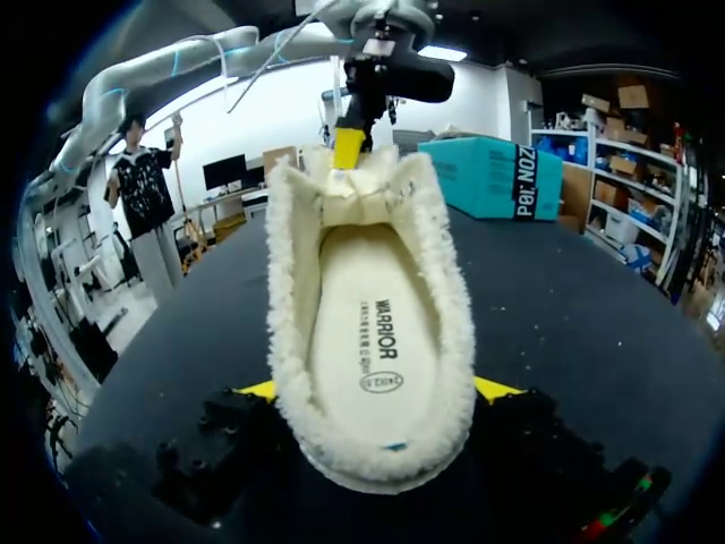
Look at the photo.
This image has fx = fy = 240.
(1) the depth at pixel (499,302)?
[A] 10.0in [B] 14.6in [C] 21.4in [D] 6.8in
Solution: D
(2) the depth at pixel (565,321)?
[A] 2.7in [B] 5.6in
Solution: B
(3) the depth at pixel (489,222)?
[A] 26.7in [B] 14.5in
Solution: B
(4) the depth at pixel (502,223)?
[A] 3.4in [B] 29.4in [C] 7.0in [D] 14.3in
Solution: D
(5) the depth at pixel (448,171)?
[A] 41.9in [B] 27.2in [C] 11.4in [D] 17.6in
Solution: D
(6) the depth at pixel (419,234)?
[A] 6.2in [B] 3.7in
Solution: B
